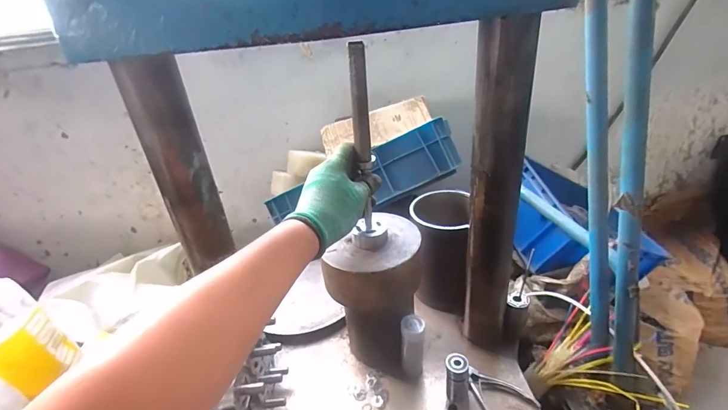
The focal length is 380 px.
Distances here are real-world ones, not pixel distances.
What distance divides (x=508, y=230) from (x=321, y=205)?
26.9 cm

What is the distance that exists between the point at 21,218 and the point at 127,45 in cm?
106.5

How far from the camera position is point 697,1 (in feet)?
3.132

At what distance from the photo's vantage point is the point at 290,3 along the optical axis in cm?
31.5

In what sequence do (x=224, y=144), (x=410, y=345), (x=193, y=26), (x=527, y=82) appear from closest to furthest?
(x=193, y=26) < (x=527, y=82) < (x=410, y=345) < (x=224, y=144)

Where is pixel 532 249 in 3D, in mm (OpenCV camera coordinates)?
(372, 98, 843)

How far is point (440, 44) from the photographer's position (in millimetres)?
967

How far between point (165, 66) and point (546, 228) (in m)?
0.756

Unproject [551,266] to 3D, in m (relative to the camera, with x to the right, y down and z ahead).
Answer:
(0.404, 0.133, 0.824)

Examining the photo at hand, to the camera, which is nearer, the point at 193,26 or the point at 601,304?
the point at 193,26

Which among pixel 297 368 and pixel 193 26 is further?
pixel 297 368

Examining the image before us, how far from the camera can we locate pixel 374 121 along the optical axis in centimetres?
84.5

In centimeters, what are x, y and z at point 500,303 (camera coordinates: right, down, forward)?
(21.3, 15.4, 59.8)

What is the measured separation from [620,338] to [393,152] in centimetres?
50.5

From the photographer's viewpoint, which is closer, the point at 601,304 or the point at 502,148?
the point at 502,148

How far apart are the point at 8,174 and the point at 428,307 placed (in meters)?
1.145

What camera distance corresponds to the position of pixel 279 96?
39.83 inches

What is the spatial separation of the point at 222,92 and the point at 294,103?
0.182m

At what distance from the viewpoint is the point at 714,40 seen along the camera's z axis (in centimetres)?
103.6

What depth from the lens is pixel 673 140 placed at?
1153mm

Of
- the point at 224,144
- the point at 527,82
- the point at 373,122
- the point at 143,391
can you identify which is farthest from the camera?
the point at 224,144

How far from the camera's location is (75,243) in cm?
113.3

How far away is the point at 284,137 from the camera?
1074 mm
